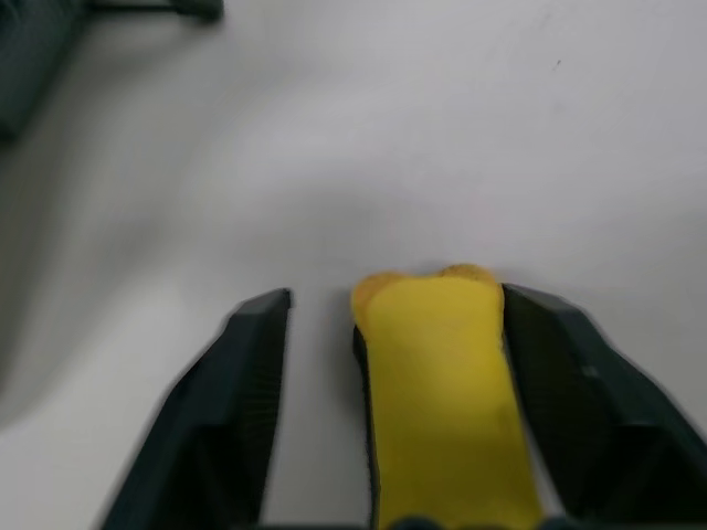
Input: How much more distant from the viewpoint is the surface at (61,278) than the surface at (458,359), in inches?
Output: 1.7 inches.
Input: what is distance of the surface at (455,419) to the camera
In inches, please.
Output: 3.2 inches.
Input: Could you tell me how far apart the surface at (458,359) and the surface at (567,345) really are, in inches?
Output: 0.9 inches.
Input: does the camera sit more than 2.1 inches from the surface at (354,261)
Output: Yes.
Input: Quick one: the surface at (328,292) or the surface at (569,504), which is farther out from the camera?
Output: The surface at (328,292).
